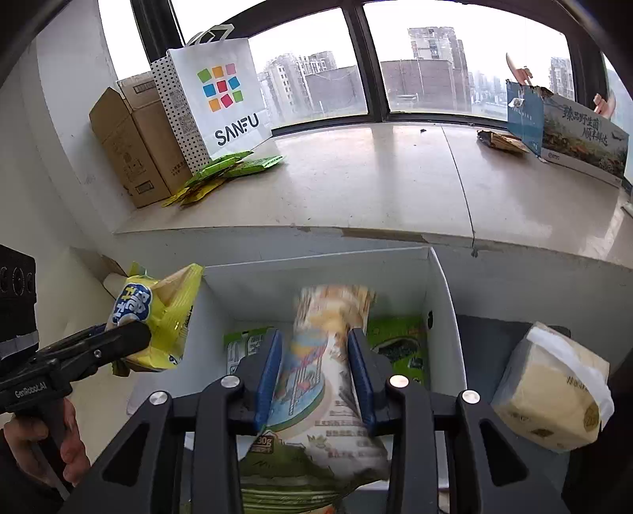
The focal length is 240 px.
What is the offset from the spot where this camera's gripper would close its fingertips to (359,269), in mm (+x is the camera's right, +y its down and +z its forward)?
(47, -41, 120)

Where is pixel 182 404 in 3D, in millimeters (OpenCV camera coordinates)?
(-46, 46, 68)

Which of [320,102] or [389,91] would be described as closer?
[389,91]

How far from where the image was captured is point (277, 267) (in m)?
0.269

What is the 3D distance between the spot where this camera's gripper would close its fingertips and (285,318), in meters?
0.205

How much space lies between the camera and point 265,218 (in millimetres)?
319

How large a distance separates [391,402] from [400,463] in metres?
0.028

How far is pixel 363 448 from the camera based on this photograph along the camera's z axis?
73 mm

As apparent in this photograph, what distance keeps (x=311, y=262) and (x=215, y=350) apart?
194mm

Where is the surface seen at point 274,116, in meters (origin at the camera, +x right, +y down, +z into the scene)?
(-0.135, -0.564, 0.735)

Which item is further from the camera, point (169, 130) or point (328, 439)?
point (169, 130)

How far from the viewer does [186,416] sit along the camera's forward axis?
63 millimetres

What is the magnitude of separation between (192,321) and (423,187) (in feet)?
1.138

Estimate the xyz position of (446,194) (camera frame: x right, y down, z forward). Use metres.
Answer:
(0.168, -0.100, 0.261)

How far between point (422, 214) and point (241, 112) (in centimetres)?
65.7

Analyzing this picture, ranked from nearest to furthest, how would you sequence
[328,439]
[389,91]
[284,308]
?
[328,439] → [284,308] → [389,91]

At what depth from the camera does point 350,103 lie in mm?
622

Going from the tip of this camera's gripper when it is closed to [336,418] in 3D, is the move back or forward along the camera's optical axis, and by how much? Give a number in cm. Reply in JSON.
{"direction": "back", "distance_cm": 4.4}

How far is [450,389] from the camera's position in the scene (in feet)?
0.489

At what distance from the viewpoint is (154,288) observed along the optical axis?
142 mm

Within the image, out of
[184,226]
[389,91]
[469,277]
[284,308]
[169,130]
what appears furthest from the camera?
[389,91]

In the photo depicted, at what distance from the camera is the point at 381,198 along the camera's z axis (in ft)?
0.932

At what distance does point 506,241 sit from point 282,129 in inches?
31.11

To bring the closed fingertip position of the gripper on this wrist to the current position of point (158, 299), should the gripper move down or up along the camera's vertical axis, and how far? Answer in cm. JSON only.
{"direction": "up", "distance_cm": 1.9}

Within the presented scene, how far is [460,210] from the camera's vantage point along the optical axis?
0.762 feet

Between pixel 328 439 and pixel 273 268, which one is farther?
pixel 273 268

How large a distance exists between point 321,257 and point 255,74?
749 millimetres
